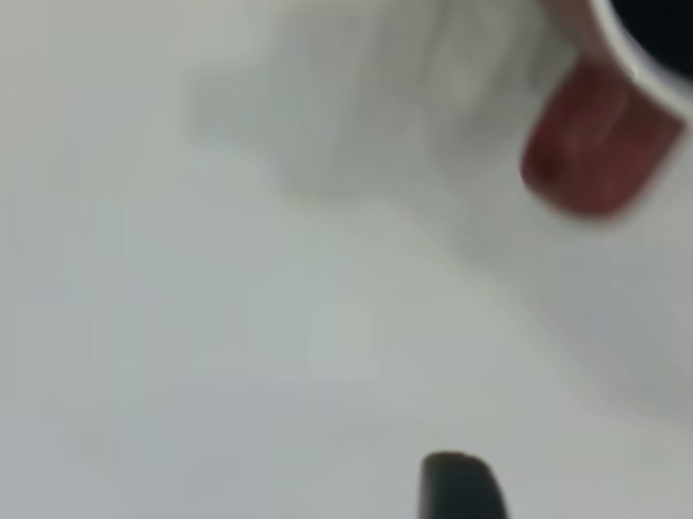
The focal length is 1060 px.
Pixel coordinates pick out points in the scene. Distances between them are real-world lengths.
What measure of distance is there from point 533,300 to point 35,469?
18.4cm

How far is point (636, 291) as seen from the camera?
0.324 metres

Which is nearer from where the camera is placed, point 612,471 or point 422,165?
point 422,165

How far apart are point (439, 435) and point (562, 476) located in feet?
0.140

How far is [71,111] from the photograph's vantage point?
0.313m

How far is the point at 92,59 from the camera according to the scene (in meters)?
0.306

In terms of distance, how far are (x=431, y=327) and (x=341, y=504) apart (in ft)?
0.251

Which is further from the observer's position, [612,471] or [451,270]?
[612,471]

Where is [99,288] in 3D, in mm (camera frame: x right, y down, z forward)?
(-80, 9, 338)

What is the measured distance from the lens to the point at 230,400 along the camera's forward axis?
0.352 meters

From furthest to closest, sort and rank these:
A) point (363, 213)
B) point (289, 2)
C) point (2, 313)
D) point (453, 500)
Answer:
1. point (2, 313)
2. point (363, 213)
3. point (289, 2)
4. point (453, 500)

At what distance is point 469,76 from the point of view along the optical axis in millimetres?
300

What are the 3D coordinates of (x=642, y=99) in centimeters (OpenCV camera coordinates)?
(6.3, -3.4, 23.5)

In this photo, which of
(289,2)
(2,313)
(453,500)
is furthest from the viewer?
(2,313)

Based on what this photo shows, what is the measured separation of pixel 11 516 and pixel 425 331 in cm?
17.0

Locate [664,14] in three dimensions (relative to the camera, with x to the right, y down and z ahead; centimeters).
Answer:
(8.0, -6.2, 27.6)

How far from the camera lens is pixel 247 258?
32.9 cm

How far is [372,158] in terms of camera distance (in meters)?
0.312

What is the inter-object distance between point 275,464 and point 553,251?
0.120 m

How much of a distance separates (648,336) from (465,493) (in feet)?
0.762

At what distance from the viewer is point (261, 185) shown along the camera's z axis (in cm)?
31.8

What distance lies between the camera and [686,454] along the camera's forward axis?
13.65 inches

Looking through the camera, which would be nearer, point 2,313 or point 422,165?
point 422,165
